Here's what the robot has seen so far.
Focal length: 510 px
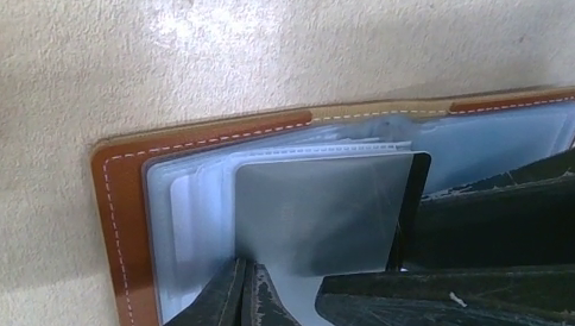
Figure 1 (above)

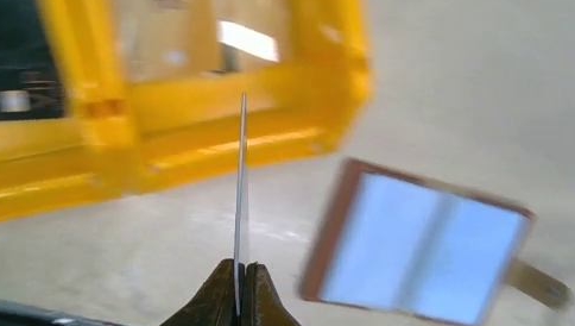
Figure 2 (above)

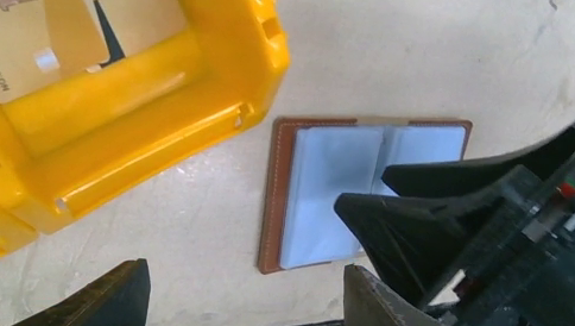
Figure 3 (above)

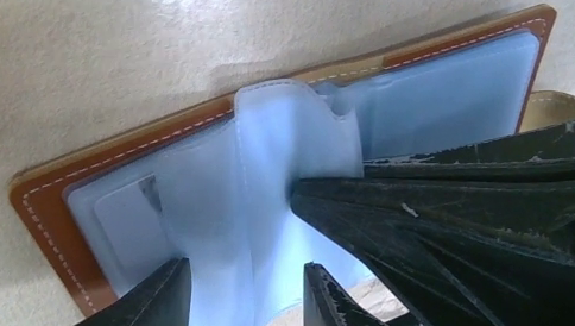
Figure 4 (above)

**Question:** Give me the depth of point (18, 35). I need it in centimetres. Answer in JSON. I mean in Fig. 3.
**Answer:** {"estimate_cm": 21.8}

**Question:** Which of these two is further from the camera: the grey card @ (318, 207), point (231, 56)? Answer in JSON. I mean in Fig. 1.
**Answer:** {"estimate": "grey card @ (318, 207)"}

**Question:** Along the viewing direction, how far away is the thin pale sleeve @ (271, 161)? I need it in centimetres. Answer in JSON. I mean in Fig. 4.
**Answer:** {"estimate_cm": 14.2}

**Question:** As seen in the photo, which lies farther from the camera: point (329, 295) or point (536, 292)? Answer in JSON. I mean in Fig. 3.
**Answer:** {"estimate": "point (329, 295)"}

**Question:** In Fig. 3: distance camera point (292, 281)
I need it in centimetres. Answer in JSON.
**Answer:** {"estimate_cm": 35.4}

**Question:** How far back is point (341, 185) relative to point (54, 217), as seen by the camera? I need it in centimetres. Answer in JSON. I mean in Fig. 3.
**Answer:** {"estimate_cm": 13.2}

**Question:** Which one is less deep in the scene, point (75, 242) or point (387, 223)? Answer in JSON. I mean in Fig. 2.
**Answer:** {"estimate": "point (75, 242)"}

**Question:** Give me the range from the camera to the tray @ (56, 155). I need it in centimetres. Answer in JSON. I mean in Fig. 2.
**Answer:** {"estimate_cm": 26.9}

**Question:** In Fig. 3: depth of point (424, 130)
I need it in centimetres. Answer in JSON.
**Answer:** {"estimate_cm": 35.4}

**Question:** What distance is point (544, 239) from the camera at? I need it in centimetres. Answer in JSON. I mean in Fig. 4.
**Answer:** {"estimate_cm": 10.3}

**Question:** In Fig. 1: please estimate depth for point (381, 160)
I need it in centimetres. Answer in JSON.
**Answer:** {"estimate_cm": 14.9}

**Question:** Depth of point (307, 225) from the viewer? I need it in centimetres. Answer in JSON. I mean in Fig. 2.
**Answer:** {"estimate_cm": 34.2}

